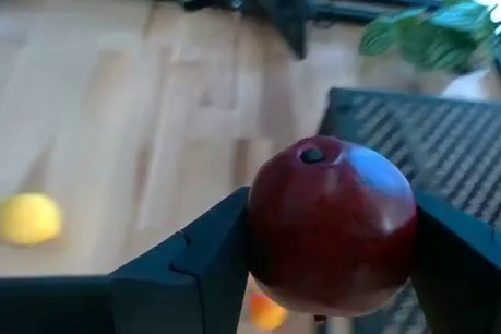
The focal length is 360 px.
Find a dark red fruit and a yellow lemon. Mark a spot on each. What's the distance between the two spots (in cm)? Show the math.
Dark red fruit: pixel (331, 204), depth ≈ 7.9 cm
Yellow lemon: pixel (31, 225), depth ≈ 30.0 cm
Difference across the image ≈ 24.2 cm
Depth difference = 30.0 - 7.9 = 22.1 cm
Total distance = √(difference across the image² + depth difference²) = √(24.2² + 22.1²) = 32.8 cm
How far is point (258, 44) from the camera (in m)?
0.50
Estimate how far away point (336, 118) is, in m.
0.29
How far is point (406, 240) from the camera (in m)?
0.08
